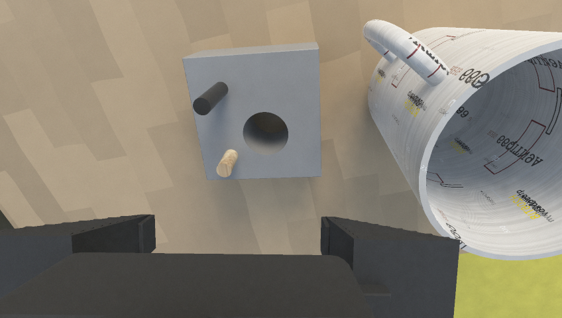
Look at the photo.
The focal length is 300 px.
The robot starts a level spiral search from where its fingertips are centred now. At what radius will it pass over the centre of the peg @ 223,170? About 21 mm.
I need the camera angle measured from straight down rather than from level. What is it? About 26°.
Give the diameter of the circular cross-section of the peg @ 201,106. About 10 mm.
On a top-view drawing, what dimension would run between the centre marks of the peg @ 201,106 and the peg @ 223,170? About 49 mm.
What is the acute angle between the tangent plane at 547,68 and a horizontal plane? About 89°.
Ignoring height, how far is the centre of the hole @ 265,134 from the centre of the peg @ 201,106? About 43 mm.
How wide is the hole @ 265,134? About 32 mm.
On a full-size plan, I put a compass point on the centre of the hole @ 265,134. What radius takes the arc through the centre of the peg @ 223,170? About 31 mm.
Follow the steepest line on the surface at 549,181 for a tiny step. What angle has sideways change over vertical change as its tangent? About 1°.
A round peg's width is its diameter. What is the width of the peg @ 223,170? About 10 mm.
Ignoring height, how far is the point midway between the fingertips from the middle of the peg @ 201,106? About 59 mm.
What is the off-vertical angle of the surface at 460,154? About 1°.
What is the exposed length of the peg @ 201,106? About 42 mm.
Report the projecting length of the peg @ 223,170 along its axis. About 23 mm.
